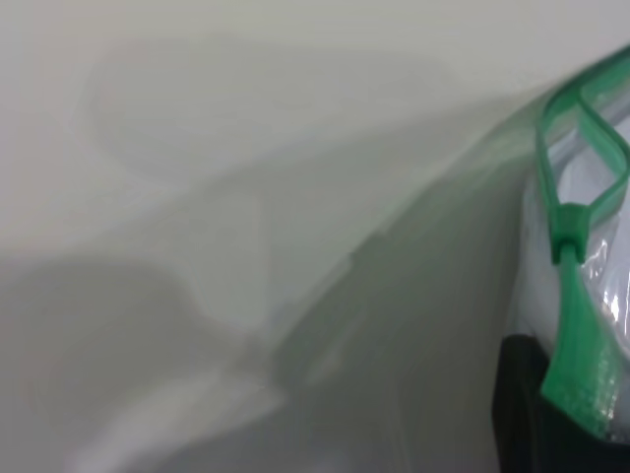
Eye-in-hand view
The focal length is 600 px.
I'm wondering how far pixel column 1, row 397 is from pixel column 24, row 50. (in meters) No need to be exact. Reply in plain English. Pixel column 24, row 50 and pixel column 1, row 397 sit about 0.07 m from each other.
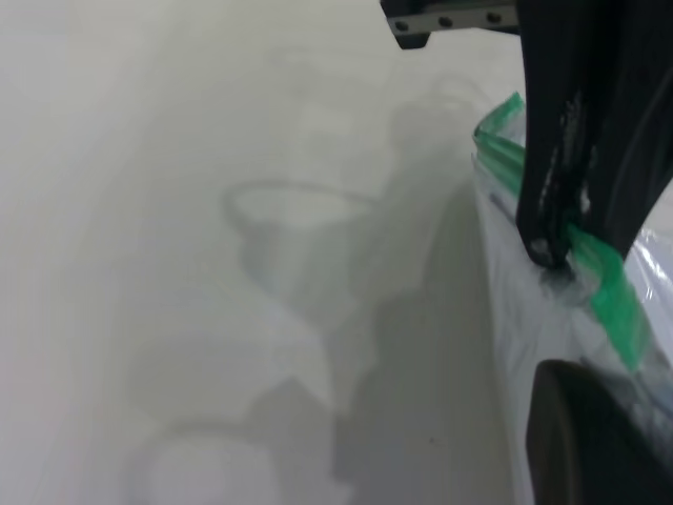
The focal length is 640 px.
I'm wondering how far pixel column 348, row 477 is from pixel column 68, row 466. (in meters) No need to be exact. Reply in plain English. Pixel column 68, row 466 and pixel column 348, row 477 sit about 0.10 m from each other.
